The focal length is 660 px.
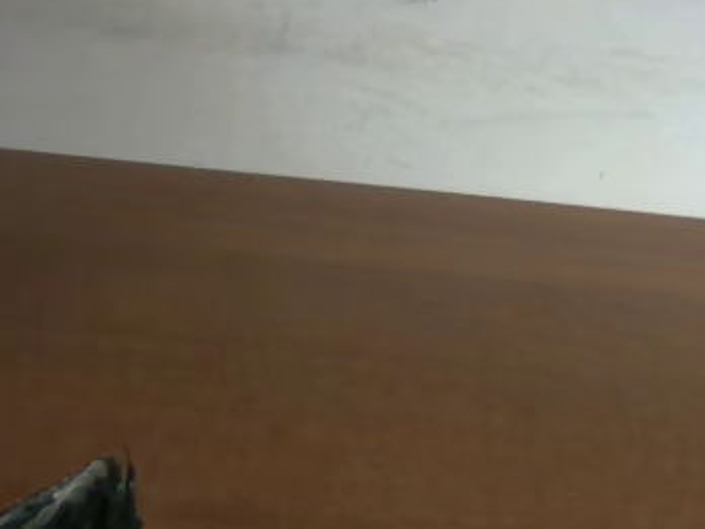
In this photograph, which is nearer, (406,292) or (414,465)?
(414,465)

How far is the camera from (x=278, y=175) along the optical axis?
64.0cm

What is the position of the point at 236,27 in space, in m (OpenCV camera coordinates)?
(-0.096, -0.200, 0.580)

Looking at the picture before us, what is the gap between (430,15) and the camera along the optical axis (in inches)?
21.47

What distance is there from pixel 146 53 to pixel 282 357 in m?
0.34

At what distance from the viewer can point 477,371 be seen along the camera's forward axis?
390 mm

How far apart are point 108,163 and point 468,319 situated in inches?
15.51

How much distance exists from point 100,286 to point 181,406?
14.1 cm

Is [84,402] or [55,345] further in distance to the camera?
[55,345]

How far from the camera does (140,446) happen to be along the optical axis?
0.34m

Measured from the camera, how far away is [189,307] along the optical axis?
450 mm

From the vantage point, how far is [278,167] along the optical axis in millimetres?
636

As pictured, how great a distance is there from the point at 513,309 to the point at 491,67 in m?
0.23

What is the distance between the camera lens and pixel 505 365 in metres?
0.40

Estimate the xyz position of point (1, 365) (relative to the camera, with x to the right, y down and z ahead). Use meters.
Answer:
(-0.192, 0.056, 0.395)

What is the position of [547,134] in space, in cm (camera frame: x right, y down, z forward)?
(17.6, -11.7, 57.4)

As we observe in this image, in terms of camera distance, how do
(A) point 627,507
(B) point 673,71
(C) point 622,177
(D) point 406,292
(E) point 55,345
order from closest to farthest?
(A) point 627,507, (E) point 55,345, (D) point 406,292, (B) point 673,71, (C) point 622,177

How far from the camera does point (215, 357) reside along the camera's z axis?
0.40m

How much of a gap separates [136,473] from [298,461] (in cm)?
7.5

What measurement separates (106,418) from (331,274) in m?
0.18

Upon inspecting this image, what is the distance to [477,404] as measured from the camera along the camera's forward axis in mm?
366

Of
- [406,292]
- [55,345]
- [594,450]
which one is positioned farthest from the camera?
[406,292]

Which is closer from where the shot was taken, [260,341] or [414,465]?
[414,465]
